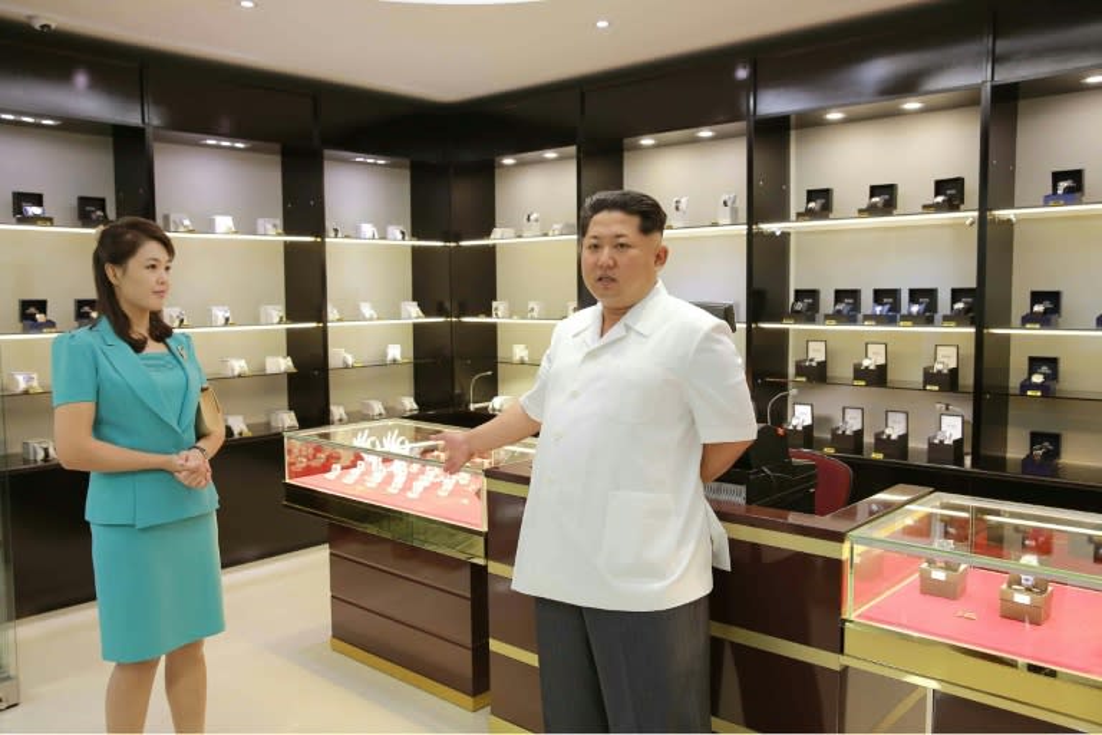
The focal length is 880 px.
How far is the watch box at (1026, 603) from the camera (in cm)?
200.2
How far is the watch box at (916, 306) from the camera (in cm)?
445.7
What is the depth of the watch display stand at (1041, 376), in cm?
415.2
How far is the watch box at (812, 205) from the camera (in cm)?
475.4
